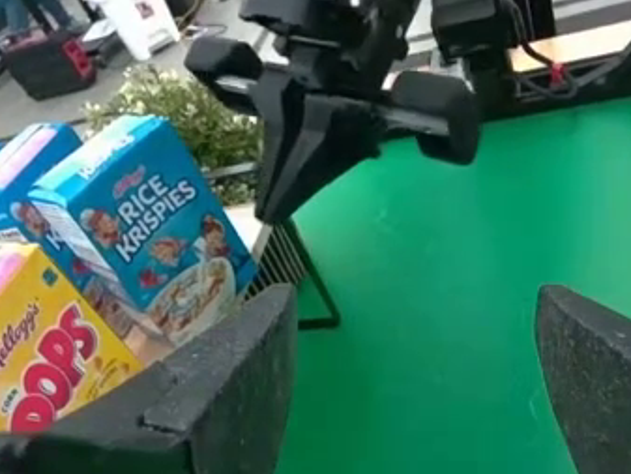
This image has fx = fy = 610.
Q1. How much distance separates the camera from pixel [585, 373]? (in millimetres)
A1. 85 millimetres.

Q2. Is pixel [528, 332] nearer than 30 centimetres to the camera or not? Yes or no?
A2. No.

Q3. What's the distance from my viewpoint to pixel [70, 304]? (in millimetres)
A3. 288 millimetres.

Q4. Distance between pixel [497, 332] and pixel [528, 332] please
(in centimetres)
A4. 2.5 centimetres.

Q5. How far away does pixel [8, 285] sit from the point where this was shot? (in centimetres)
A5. 26.2 centimetres.

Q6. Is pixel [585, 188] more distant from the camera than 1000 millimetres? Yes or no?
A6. No.

